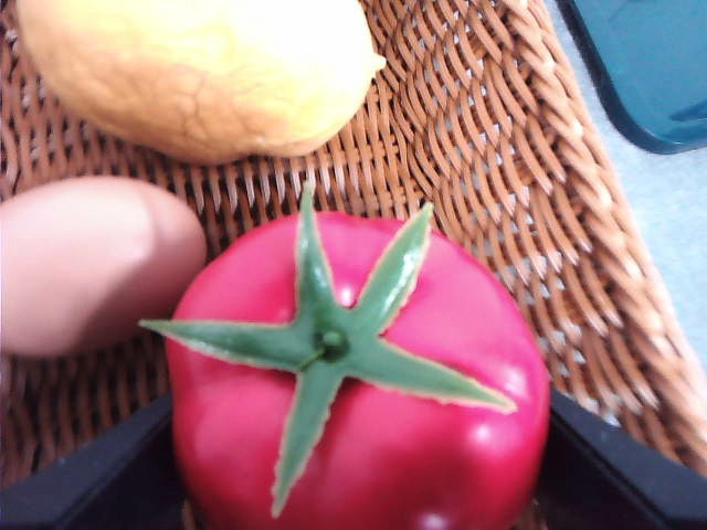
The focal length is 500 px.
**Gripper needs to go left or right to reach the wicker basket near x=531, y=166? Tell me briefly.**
The wicker basket is positioned to the gripper's right.

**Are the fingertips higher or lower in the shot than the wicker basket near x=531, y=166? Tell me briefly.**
In the shot, the fingertips appear lower than the wicker basket near x=531, y=166.

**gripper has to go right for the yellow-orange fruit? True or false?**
false

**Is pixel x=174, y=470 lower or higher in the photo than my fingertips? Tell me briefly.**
In the photo, pixel x=174, y=470 appears lower than the fingertips.

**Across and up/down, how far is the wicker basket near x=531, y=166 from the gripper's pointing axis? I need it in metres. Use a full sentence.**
The gripper should go 0.047 m to the right and 0.048 m up.

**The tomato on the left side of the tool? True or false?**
false

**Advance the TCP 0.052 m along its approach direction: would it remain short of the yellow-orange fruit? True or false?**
false

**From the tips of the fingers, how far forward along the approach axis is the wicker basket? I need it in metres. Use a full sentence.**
In the pointing direction, the distance still to close between the jaws and the wicker basket is 0.038 m.

